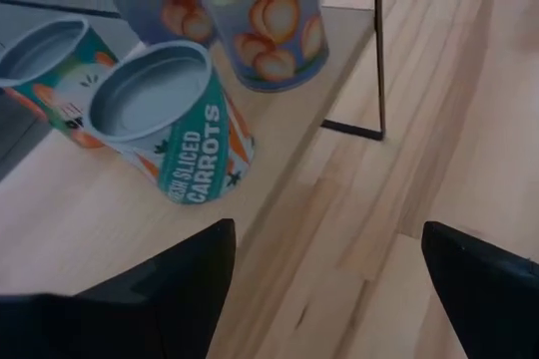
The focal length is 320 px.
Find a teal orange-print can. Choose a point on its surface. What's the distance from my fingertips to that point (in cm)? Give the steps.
Where the fingertips would meet: pixel (336, 239), depth ≈ 11.0 cm
Teal orange-print can: pixel (269, 29), depth ≈ 17.5 cm
Ahead = object depth - fingertip depth = 17.5 - 11.0 = 6.5 cm
Right of the fingertips ≈ -3.0 cm
Down from the fingertips ≈ -10.3 cm
Distance = √(ahead² + right² + down²) = √(6.5² + (-3.0)² + (-10.3)²) = 12.5 cm
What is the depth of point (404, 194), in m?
0.310
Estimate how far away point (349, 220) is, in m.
0.308
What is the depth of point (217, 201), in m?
0.172
